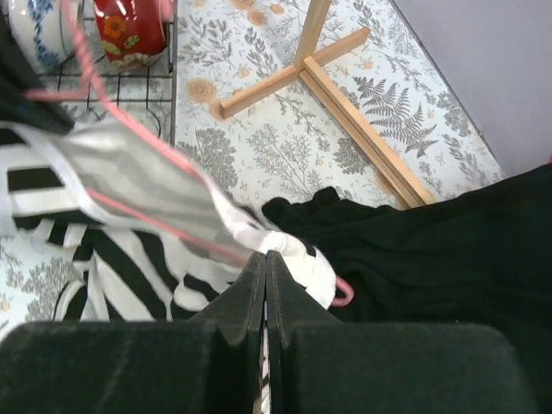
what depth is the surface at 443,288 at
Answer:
That's 35.7 centimetres.
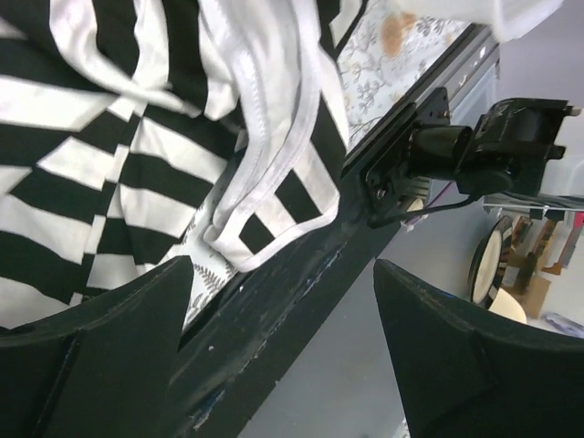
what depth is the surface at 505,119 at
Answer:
That's 32.9 centimetres.
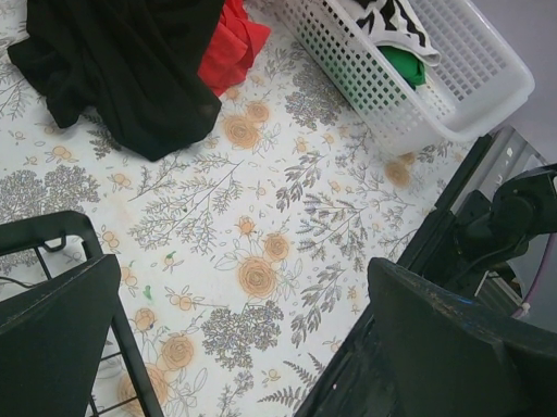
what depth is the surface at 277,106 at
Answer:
That's 53.1 centimetres.
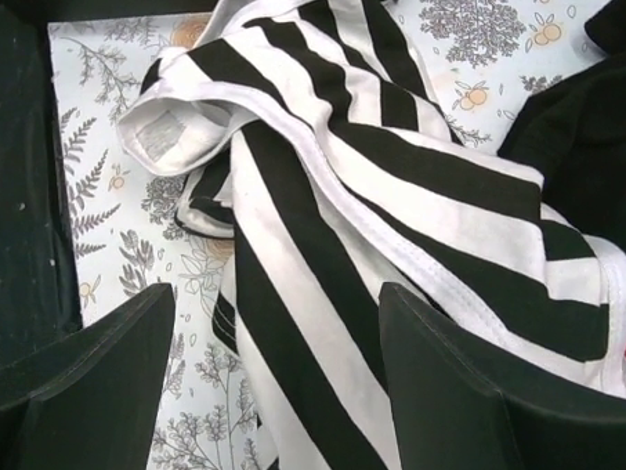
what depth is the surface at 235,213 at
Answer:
That's 24.6 centimetres.
